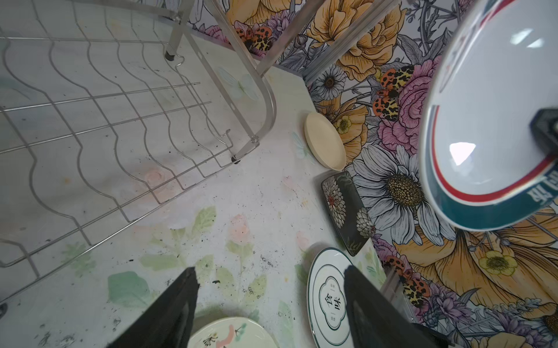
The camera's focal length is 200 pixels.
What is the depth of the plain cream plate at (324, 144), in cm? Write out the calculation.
Real span ≈ 19.9 cm
Opposite edges: (307, 114), (342, 170)
Span in the image = √((342 - 307)² + (170 - 114)²) = 66 px
Distance from the camera = focal length × real span / span in the image = 200 × 19.9 / 66 = 60.3 cm
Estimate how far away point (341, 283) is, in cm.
45.7
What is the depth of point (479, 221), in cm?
16.7
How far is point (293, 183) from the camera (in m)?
0.484
